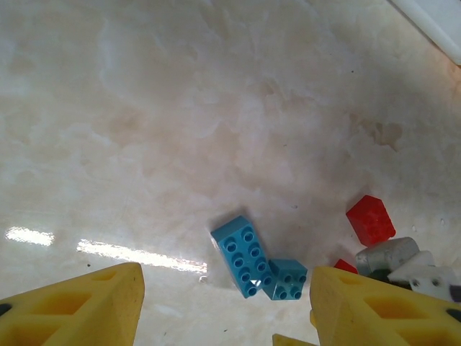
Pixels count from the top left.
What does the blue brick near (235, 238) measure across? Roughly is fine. 3 cm
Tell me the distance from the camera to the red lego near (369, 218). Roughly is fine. 28 cm
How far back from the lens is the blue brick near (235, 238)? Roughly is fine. 23 cm
